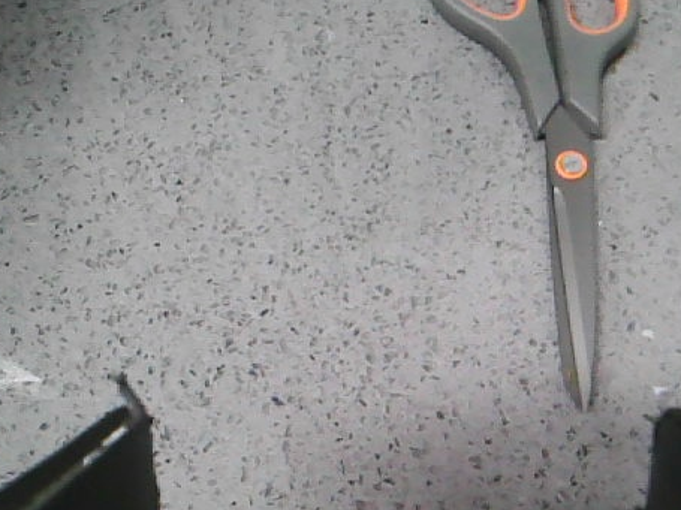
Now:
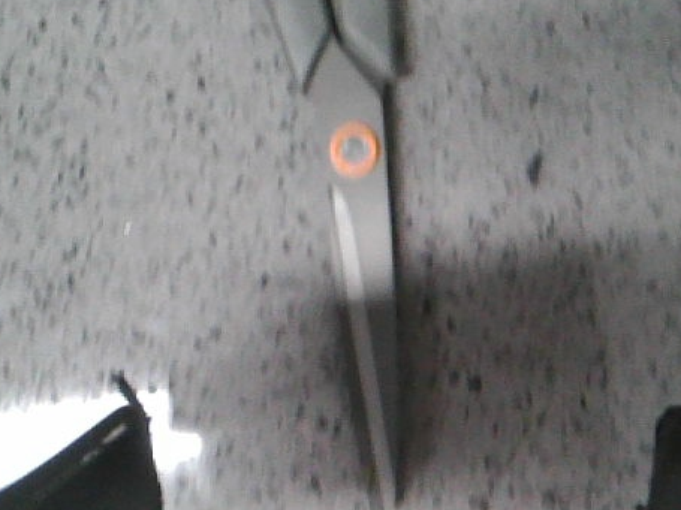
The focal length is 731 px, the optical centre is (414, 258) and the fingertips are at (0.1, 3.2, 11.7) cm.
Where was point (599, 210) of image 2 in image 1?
out of view
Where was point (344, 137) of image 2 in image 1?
[565, 158]
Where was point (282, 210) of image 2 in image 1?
[511, 204]
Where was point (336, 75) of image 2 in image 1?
[562, 125]
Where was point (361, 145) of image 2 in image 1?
[576, 163]
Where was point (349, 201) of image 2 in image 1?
[564, 193]
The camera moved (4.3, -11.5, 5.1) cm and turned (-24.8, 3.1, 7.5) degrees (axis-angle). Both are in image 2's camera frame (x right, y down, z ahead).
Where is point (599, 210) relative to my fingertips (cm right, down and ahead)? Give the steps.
Match in image 1: out of view, so can't triangulate
Depth by eye ≈ 17.3 cm
Right of the camera = (x - centre x) × depth / focal length = (599 - 414) × 17.3 / 731 = 4.4 cm
Down from the camera = (y - centre y) × depth / focal length = (210 - 258) × 17.3 / 731 = -1.1 cm
From the fingertips = (right, down, depth) - fingertips = (4.4, -1.1, 17.3) - (0.1, 3.2, 11.7) = (4.3, -4.3, 5.6) cm
Between the fingers? no
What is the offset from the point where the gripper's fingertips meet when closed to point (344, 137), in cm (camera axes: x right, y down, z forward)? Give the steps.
Match in image 1: (565, 158)
Lens distortion: small
Without the rotation = (565, 158) rotated by (24.8, -3.1, -7.5) degrees = (507, -227)
Disparity in y = -227 - 137 = -364 px
Pixels from centre = -227 - 258 = -485 px
Depth = (focal length × move down - pixels from centre × move ahead) / disparity = (731 × (-11.5) - (-485) × 5.1) / (-364) = (-8406.5 - (-2473.5)) / (-364) = -5933 / (-364) = 16.3 cm
Right of the camera = (x - centre x) × depth / focal length = (344 - 414) × 16.3 / 731 = -1.6 cm
Down from the camera = (y - centre y) × depth / focal length = (137 - 258) × 16.3 / 731 = -2.7 cm
From the fingertips = (right, down, depth) - fingertips = (-1.6, -2.7, 16.3) - (0.1, 3.2, 11.7) = (-1.7, -5.9, 4.6) cm
Between the fingers? no
